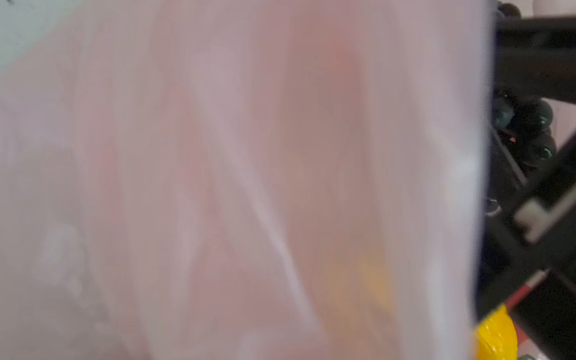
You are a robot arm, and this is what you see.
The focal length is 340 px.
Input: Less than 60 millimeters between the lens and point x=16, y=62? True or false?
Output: False.
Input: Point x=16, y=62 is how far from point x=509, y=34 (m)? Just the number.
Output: 0.152
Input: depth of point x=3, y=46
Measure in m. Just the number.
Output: 0.121
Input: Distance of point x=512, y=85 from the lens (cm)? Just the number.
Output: 8.0
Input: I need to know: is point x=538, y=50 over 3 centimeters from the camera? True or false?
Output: True.
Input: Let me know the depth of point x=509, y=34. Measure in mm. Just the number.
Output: 77
